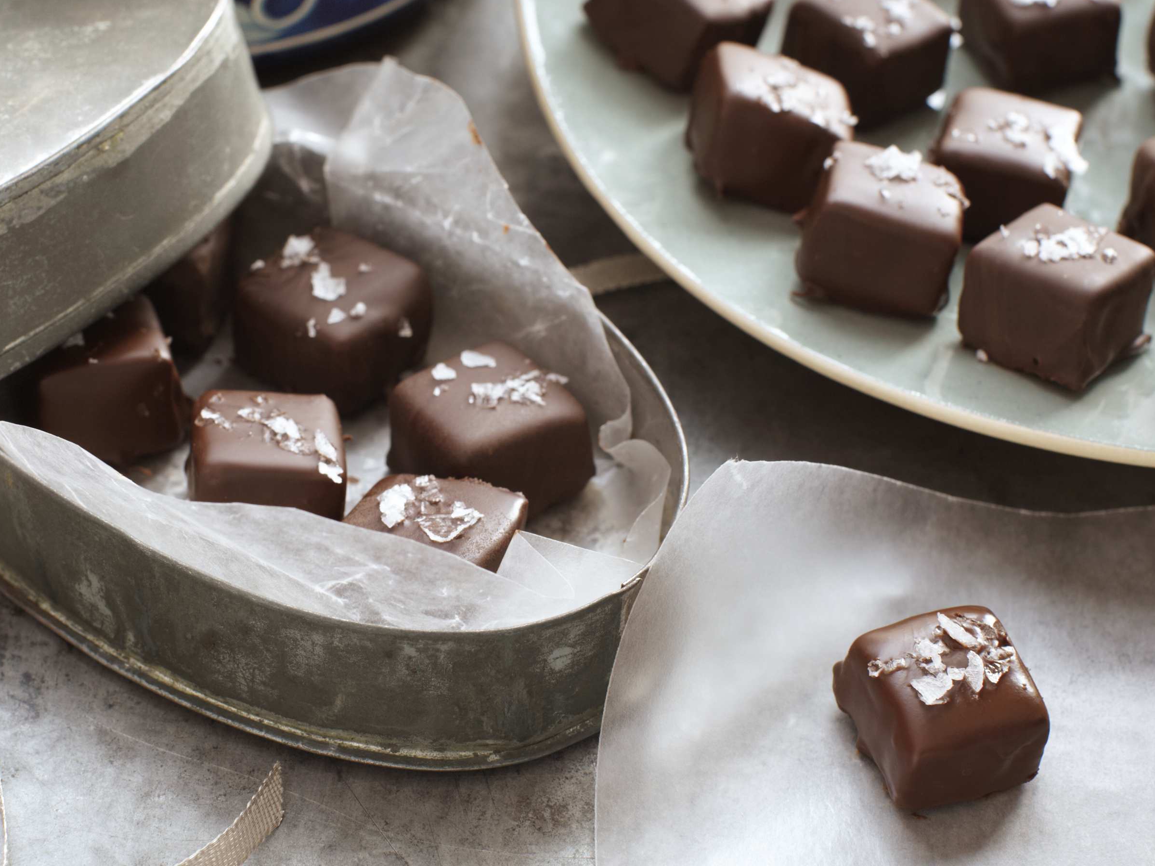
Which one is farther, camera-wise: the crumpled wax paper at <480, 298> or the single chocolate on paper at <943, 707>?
the crumpled wax paper
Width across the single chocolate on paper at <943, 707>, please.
about 2.7 cm
